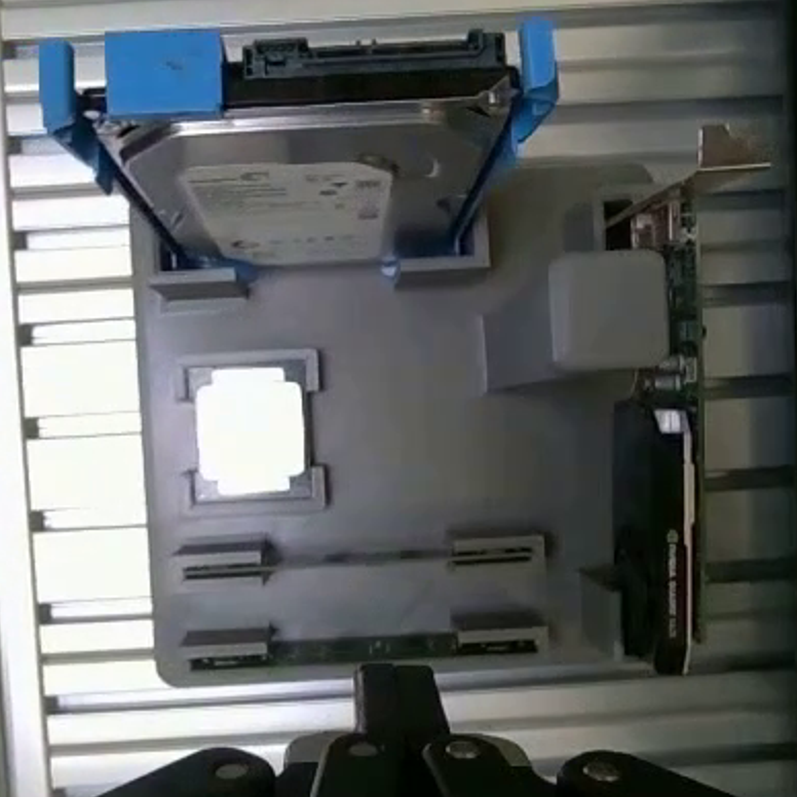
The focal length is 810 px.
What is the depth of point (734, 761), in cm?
34.8
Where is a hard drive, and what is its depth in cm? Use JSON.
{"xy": [290, 155], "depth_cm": 20.6}
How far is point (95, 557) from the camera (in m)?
0.345
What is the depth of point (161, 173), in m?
0.214
